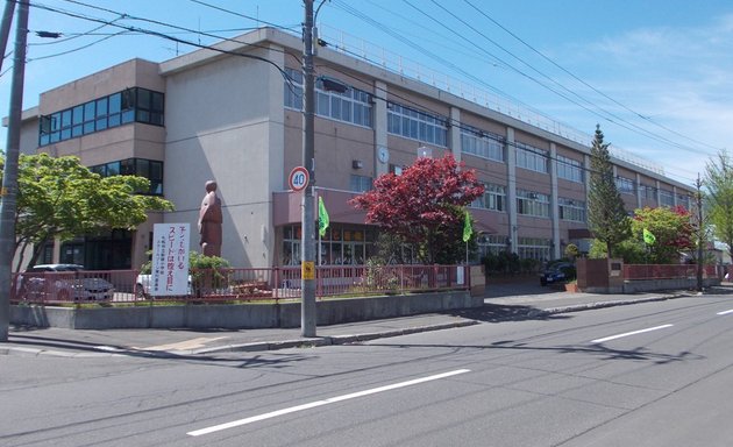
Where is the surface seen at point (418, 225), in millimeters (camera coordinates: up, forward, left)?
(-62, 21547, -1841)

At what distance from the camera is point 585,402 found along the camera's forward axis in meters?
7.52

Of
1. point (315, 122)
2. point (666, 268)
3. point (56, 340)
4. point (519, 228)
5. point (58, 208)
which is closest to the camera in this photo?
point (56, 340)

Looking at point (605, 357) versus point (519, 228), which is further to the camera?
point (519, 228)

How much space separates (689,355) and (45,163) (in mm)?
21719

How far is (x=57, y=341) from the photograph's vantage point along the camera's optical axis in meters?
14.1

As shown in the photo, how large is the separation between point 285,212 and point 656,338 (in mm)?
17982

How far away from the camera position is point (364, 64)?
33469mm

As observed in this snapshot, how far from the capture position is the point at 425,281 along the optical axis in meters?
21.2

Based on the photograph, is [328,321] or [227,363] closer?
[227,363]

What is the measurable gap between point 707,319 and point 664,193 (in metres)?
64.6

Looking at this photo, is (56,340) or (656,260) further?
(656,260)

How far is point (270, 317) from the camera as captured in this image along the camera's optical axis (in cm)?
1662

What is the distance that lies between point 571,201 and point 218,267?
1841 inches

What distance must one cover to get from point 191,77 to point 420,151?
43.3ft

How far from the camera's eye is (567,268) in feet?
126

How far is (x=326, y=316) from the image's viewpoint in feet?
57.6

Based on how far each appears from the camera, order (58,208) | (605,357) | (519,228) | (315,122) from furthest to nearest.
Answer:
(519,228) > (315,122) > (58,208) > (605,357)

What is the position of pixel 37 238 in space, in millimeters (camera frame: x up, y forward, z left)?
(-538, 22422, 12165)

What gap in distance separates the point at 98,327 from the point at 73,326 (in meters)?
0.71

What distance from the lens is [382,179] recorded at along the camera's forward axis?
21828mm

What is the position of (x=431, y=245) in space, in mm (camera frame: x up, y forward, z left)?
(-791, 22250, -2372)

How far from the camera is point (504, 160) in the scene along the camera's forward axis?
1885 inches
